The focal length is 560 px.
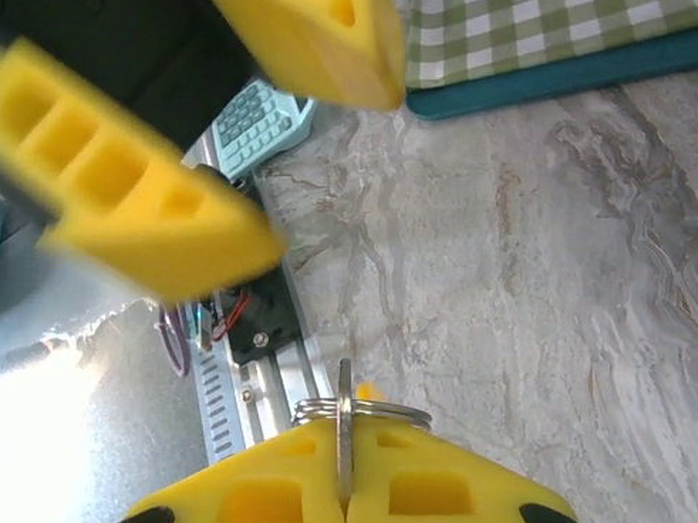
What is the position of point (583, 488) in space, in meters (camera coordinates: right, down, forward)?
(0.148, 0.143, 0.357)

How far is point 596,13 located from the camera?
0.49 meters

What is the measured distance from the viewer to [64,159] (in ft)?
0.33

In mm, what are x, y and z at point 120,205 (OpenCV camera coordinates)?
(-42, -10, 100)

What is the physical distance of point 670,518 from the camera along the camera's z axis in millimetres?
332

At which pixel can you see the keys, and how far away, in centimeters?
[344, 439], 7.5 centimeters

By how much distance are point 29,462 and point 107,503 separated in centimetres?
13.5

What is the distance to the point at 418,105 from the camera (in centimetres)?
54.4

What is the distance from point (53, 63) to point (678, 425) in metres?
0.38

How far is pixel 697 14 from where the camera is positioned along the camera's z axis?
44.4 cm

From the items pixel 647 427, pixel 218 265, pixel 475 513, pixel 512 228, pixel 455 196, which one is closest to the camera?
pixel 475 513

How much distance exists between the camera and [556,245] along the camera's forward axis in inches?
17.00

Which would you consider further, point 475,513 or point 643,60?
point 643,60

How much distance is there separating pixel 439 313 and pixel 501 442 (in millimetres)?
108

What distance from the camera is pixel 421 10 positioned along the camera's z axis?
1.957ft

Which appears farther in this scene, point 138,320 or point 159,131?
point 138,320

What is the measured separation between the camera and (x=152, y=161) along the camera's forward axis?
0.312 ft

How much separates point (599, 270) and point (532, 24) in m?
0.26
